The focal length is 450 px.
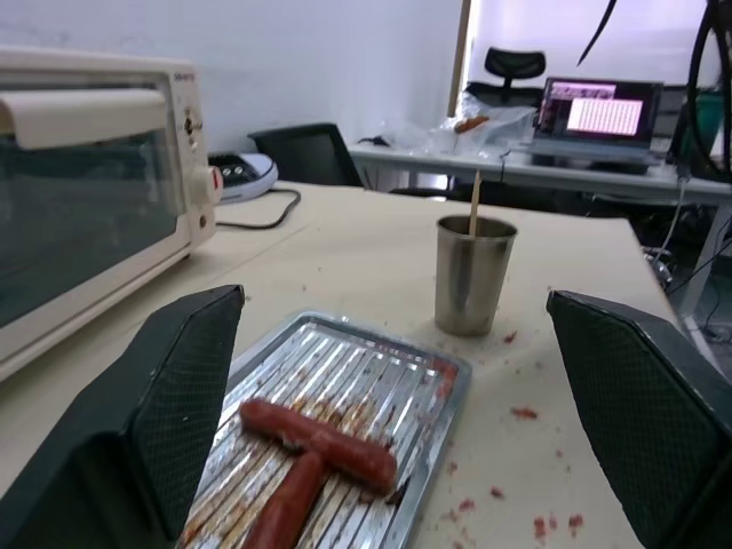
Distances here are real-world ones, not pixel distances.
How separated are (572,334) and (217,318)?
7.2cm

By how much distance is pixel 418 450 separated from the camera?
23.8 cm

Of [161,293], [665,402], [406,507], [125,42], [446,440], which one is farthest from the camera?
[125,42]

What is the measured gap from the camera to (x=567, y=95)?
1.558 metres

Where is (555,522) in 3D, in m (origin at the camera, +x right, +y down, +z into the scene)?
(0.088, 0.115, 0.206)

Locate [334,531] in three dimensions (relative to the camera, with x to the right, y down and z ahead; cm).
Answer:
(-1.4, 11.3, 19.7)

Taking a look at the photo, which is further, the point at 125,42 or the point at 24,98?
the point at 125,42

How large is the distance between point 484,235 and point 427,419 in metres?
0.178

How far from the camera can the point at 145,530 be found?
63 mm

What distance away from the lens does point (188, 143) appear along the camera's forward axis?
0.412 metres

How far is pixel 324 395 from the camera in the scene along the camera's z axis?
279 mm

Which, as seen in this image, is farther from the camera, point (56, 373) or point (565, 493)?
point (56, 373)

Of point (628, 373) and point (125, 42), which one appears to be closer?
point (628, 373)

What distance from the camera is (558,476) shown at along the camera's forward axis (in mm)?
230

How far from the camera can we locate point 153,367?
2.51 inches

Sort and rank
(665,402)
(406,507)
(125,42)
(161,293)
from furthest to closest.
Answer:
(125,42) → (161,293) → (406,507) → (665,402)

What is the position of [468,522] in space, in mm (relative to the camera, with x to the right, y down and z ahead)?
(47, 114, 205)

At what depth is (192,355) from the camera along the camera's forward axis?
0.073 meters

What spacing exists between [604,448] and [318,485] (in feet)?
0.534

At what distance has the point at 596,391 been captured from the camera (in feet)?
0.270

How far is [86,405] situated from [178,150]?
389 millimetres

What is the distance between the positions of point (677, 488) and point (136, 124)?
0.348m

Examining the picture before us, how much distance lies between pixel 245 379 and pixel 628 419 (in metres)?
0.252
